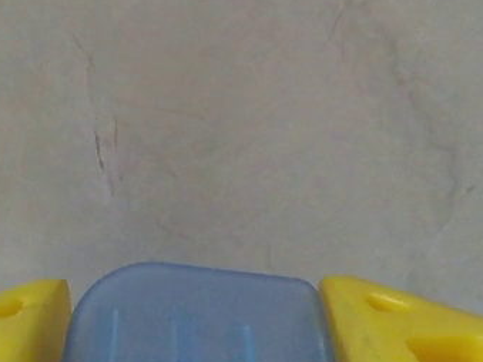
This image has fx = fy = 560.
* **end effector lateral offset to the pale-blue translucent pill box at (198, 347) (millimetres):** right by 1
